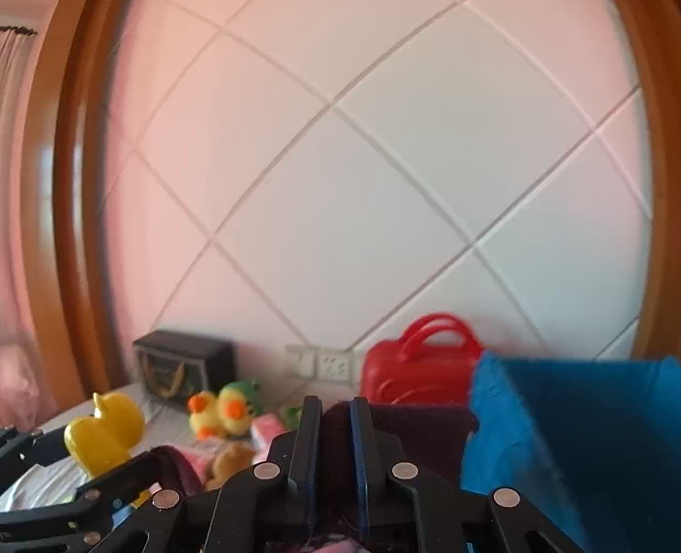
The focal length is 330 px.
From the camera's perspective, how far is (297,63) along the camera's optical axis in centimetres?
64.8

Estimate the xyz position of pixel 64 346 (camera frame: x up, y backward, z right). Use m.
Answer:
(-0.197, -0.799, -0.921)

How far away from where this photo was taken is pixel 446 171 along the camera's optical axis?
0.630m

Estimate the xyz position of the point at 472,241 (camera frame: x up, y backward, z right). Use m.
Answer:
(0.076, -0.642, 0.271)

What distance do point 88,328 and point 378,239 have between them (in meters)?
0.897

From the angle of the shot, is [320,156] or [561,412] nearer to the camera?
[561,412]

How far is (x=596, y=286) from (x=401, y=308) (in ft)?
1.534

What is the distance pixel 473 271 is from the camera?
651mm

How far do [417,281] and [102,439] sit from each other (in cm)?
63.3

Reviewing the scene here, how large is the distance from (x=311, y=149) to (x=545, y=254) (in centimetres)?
54.6

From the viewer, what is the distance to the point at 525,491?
0.188 m

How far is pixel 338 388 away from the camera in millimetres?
753

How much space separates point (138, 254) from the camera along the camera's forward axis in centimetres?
83.1

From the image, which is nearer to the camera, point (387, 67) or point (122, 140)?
point (387, 67)

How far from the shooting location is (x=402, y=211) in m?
0.665

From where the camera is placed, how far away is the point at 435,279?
26.46 inches

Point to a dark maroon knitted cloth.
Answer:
(417, 428)

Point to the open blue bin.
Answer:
[627,468]

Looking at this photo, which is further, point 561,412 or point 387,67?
point 387,67
